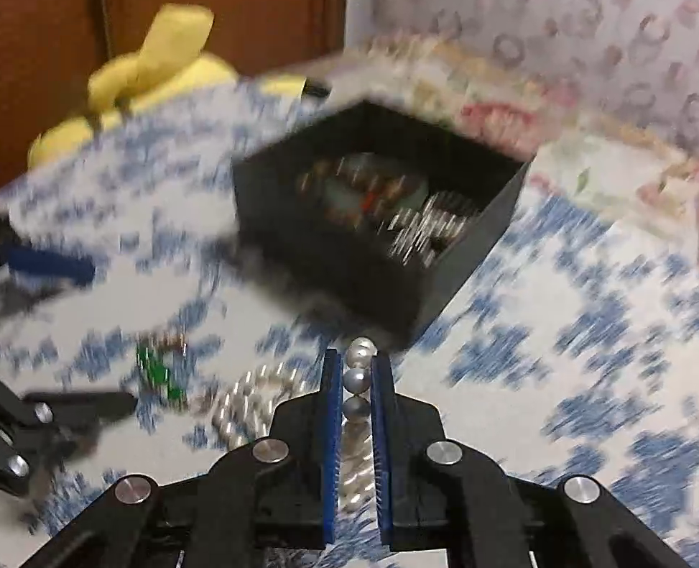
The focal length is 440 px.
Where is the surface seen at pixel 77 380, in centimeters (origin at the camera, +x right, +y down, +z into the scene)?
(-14.3, 5.3, 19.7)

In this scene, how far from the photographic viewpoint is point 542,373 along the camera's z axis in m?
0.211

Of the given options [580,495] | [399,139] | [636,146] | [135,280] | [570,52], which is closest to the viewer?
[580,495]

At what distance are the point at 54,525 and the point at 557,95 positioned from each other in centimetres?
148.3

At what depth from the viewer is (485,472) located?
0.074m

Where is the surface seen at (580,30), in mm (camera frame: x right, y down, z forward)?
(1025, -1102, 1524)

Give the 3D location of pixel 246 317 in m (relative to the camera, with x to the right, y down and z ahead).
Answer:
(-0.055, 0.018, 0.232)

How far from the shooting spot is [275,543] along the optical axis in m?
0.069

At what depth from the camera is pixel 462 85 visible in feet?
3.889

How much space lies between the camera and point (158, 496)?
68mm

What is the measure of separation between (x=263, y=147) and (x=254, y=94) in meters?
0.226

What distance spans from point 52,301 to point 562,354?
0.987 ft

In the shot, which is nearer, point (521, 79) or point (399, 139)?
point (399, 139)

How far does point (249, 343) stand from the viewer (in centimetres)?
22.1

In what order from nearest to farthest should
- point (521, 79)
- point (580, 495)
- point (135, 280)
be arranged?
point (580, 495) < point (135, 280) < point (521, 79)

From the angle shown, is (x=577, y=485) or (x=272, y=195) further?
(x=272, y=195)

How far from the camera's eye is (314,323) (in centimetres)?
23.1

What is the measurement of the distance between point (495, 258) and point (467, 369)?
3.43 inches

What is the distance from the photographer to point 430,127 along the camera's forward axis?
27.8cm

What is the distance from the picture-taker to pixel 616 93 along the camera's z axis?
1.597 m

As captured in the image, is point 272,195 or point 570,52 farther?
point 570,52

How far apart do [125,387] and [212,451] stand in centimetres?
5.9
